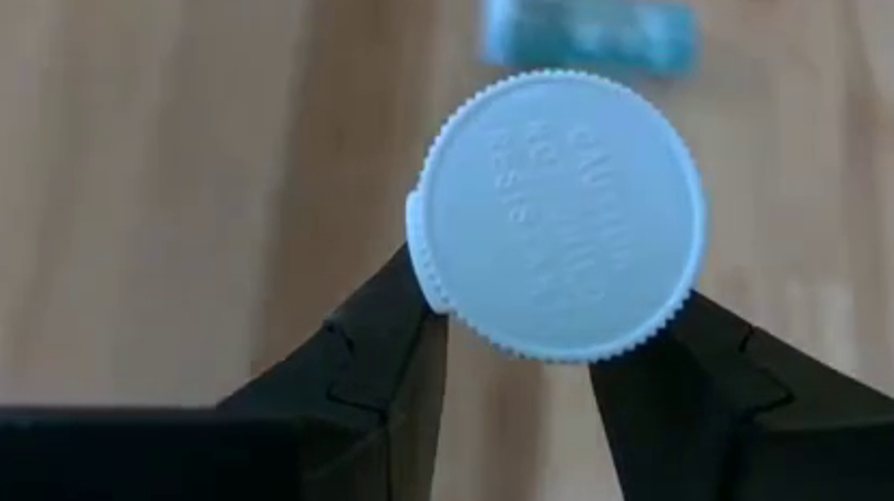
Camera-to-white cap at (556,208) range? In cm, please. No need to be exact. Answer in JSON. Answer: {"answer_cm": 7}
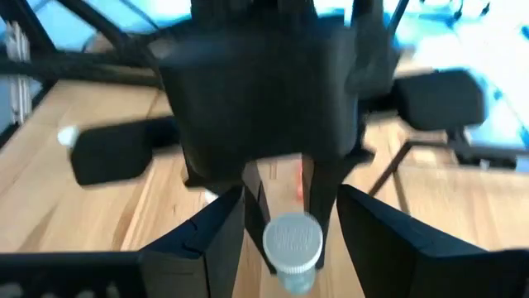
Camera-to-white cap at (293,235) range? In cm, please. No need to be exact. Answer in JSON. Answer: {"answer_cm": 12}
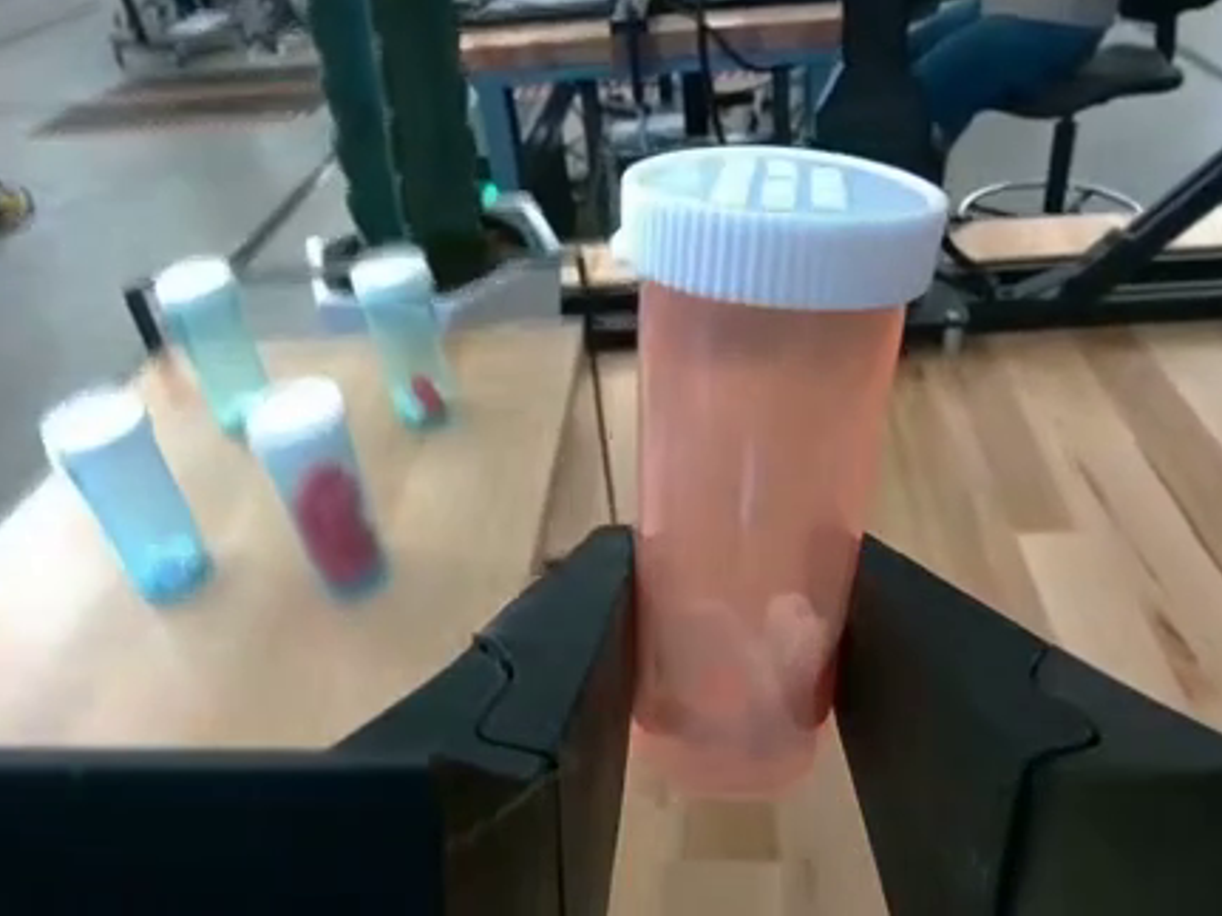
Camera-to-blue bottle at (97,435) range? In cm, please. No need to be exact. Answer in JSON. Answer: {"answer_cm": 25}
